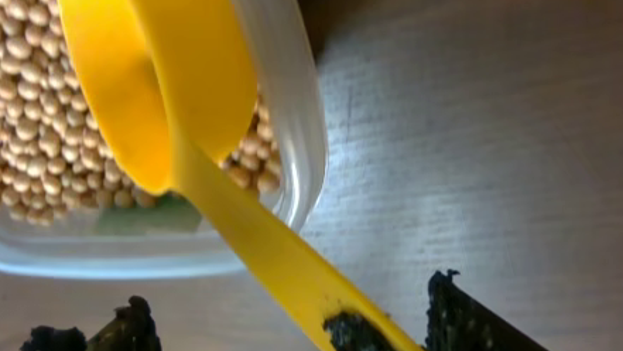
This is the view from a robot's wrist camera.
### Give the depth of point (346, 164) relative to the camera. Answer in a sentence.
Measured from the camera, point (346, 164) is 19.7 cm away.

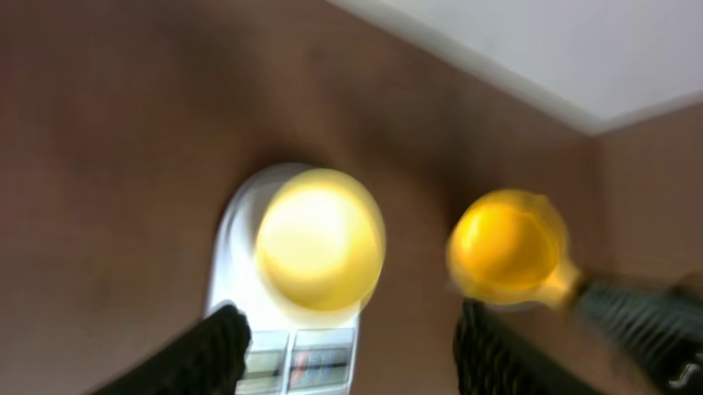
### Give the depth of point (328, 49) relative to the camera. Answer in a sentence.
Measured from the camera, point (328, 49) is 44.7 cm away.

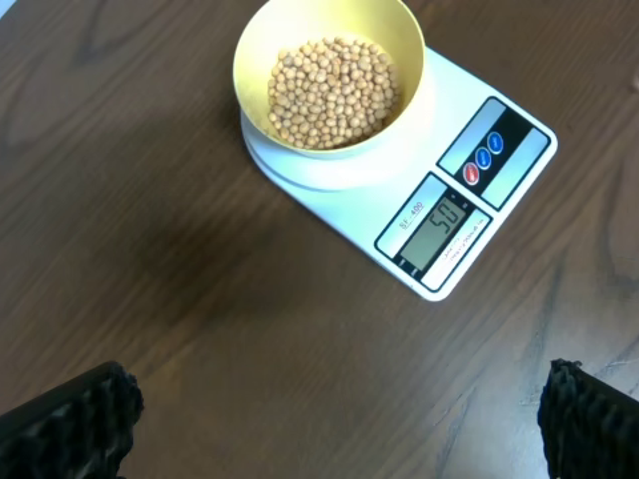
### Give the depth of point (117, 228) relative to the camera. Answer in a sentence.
Measured from the camera, point (117, 228) is 35.6 cm away.

